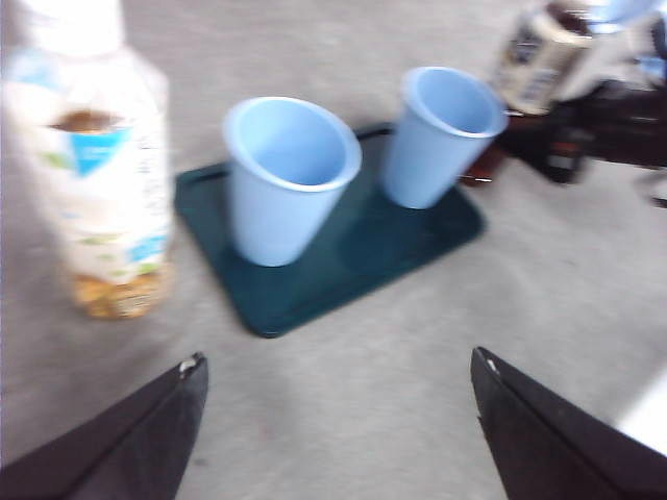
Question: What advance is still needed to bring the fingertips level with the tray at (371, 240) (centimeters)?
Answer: 29.5

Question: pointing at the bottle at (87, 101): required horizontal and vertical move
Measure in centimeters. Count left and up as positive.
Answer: 10.3, 6.0

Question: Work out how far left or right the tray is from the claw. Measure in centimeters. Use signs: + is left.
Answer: -2.6

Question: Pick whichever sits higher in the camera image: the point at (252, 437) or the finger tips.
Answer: the finger tips

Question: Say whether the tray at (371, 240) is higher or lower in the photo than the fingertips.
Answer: higher

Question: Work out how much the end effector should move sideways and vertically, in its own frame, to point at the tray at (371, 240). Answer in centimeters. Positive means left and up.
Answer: -2.6, -6.8

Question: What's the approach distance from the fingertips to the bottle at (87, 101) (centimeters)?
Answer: 9.4

